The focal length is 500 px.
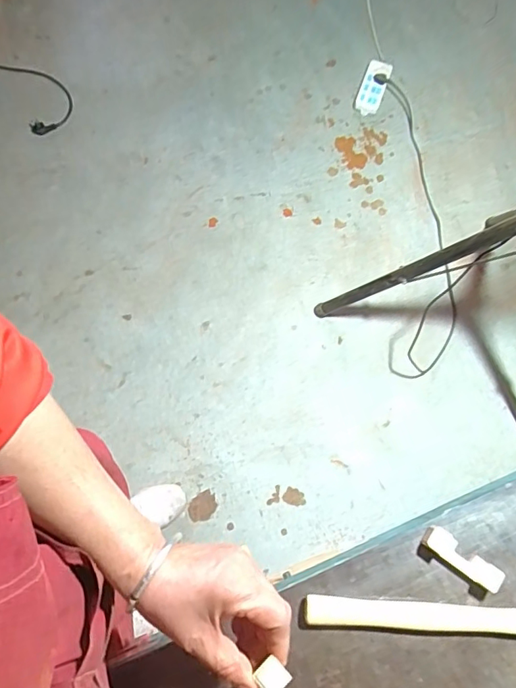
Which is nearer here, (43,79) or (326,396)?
(326,396)

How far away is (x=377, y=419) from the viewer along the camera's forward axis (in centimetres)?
133.4

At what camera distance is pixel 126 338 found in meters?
1.367

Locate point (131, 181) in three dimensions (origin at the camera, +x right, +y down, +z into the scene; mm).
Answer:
(-380, -489, 1516)

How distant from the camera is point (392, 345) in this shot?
1385 millimetres

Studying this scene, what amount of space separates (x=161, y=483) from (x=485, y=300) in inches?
40.25

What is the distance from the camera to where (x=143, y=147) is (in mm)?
1534

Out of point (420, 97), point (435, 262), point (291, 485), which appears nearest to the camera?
point (435, 262)

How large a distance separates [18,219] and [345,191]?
0.965 m

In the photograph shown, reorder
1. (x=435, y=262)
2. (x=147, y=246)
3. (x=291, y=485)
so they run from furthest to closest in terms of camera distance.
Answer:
(x=147, y=246), (x=291, y=485), (x=435, y=262)

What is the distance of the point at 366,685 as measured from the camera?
485mm

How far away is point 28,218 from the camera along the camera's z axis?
4.784 ft

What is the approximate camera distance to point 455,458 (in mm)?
1292

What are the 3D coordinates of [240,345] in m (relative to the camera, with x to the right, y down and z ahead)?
(-0.048, 0.005, 1.384)

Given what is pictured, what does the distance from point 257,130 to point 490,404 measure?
1054 mm

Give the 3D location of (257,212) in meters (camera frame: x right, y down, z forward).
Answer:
(-0.003, -0.390, 1.487)

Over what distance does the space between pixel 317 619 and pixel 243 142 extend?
4.566 ft

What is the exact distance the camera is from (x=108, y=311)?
1399mm

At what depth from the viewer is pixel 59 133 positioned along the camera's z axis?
1.505 metres

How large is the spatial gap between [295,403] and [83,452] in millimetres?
993

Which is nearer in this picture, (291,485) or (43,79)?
(291,485)

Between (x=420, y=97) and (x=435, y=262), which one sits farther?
(x=420, y=97)

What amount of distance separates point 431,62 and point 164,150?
0.915 meters
